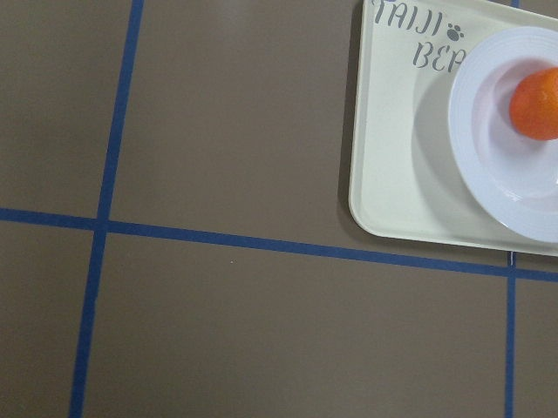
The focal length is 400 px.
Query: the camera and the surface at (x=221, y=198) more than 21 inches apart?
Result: Nope
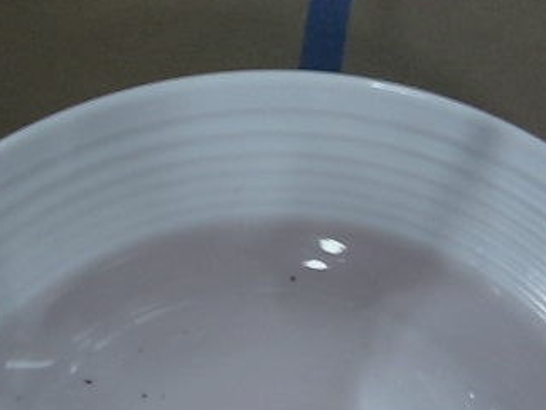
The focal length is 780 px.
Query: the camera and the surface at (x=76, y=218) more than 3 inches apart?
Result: Yep
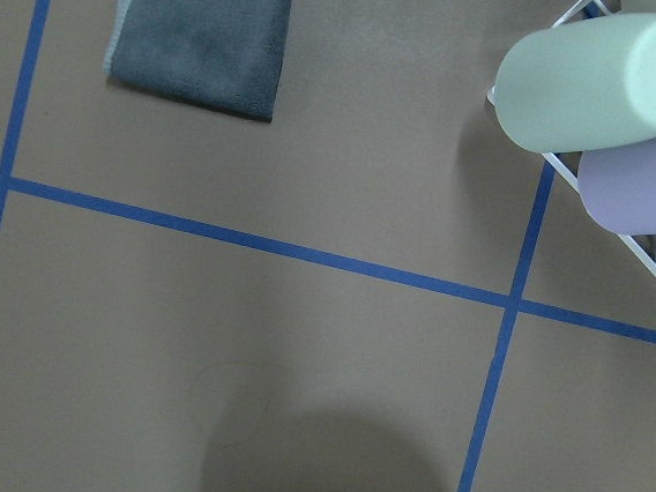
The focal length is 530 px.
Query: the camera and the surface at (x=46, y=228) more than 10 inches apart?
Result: Yep
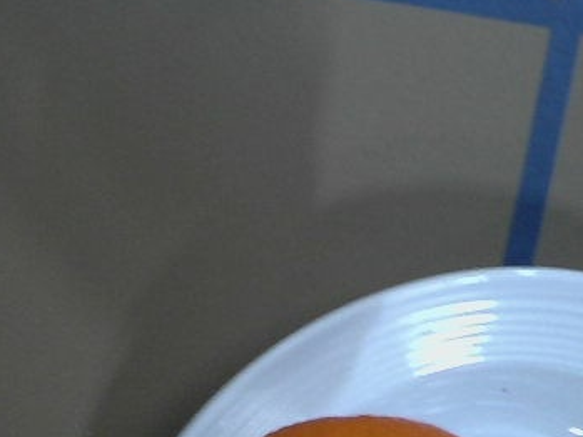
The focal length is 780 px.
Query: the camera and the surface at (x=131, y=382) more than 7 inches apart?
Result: Yep
